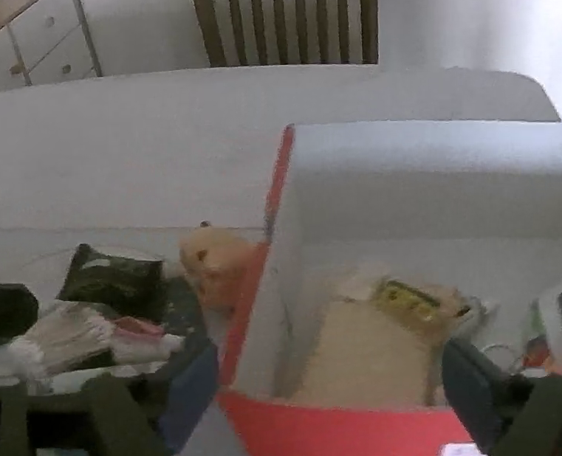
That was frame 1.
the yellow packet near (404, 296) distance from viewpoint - 12 inches.
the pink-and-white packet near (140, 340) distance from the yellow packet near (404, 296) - 7 inches.
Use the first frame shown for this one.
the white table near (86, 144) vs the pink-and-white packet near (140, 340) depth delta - 10 inches.
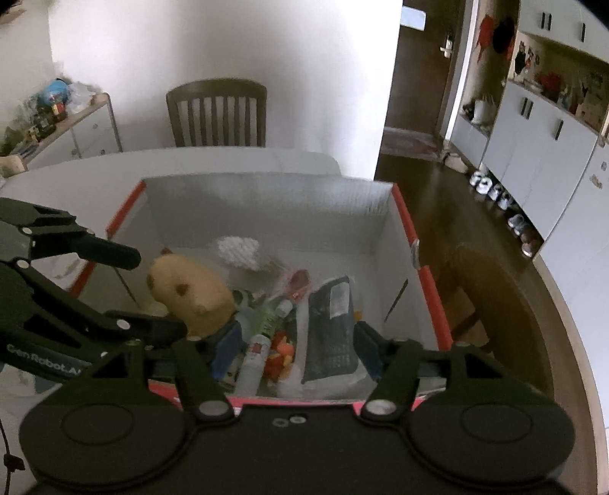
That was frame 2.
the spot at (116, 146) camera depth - 44 inches.
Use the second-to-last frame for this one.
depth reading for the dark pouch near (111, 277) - 16 inches.
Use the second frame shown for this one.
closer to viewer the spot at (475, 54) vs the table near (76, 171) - The table near (76, 171).
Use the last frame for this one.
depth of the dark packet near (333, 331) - 8 inches.
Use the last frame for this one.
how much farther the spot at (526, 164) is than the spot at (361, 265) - 42 inches.
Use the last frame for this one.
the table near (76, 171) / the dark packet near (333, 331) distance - 28 inches.
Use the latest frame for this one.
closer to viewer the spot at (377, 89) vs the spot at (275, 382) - The spot at (275, 382).
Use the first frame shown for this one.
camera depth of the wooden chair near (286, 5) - 50 inches.
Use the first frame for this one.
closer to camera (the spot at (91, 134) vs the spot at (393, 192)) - The spot at (393, 192).
